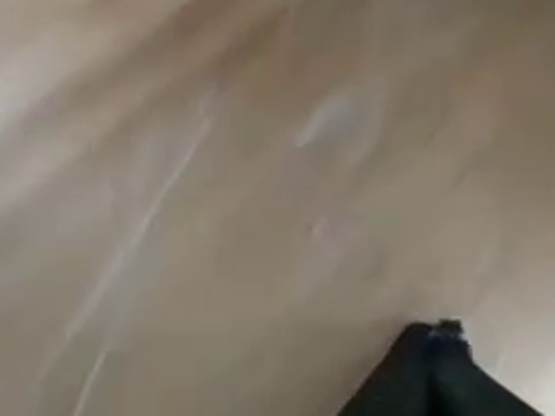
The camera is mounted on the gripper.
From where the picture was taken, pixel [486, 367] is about 10 centimeters away.
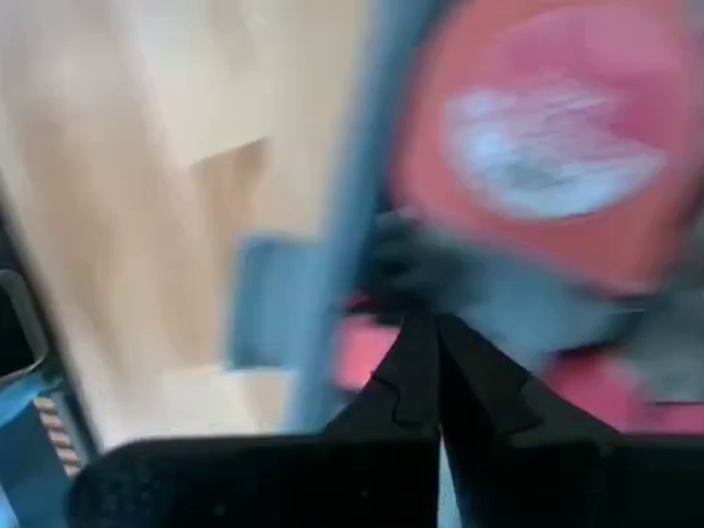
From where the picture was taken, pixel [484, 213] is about 11 centimeters away.
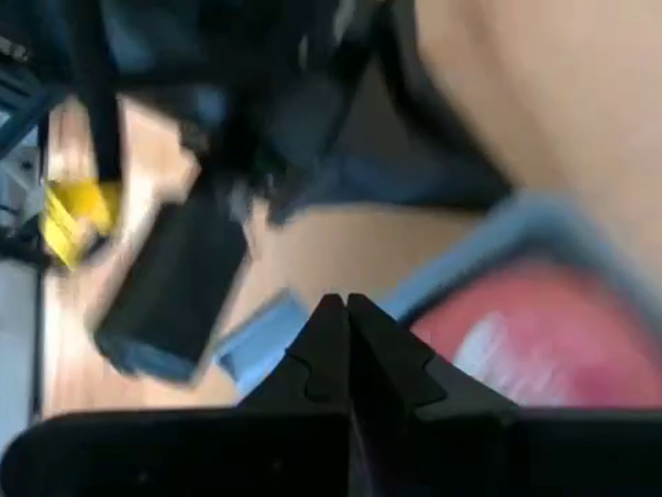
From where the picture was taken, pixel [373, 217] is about 17 centimeters away.
